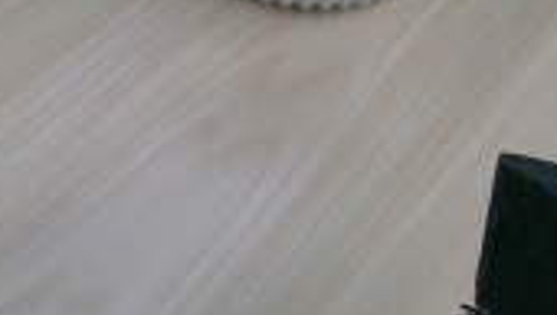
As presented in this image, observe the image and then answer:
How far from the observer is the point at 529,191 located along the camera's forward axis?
9.4cm

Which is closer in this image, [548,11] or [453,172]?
[453,172]

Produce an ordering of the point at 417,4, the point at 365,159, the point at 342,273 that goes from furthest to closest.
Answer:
the point at 417,4 → the point at 365,159 → the point at 342,273

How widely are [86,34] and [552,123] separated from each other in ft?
0.548

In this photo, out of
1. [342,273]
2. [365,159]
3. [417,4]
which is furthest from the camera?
[417,4]

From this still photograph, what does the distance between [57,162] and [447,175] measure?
12.9 cm

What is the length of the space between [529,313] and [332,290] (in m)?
0.128

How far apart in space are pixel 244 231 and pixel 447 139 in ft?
0.254

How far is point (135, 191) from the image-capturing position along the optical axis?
23.0 cm

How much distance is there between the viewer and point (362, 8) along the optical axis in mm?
281

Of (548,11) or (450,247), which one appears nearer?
(450,247)

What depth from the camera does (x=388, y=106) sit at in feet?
0.848

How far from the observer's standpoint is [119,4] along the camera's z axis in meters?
0.271

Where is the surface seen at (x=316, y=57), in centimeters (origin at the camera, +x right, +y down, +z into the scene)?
(1.3, -3.7, 26.7)

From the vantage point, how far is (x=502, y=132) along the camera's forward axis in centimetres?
25.7

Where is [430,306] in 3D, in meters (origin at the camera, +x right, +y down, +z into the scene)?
(0.043, 0.044, 0.222)

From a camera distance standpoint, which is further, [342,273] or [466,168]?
[466,168]

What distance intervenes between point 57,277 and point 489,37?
179mm

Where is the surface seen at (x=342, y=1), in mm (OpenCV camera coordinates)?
(22, -58, 271)

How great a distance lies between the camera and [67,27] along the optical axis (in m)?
0.262

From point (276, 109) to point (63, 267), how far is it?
9.1 centimetres

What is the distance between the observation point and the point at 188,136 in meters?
0.243

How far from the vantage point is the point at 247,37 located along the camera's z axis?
0.879 ft
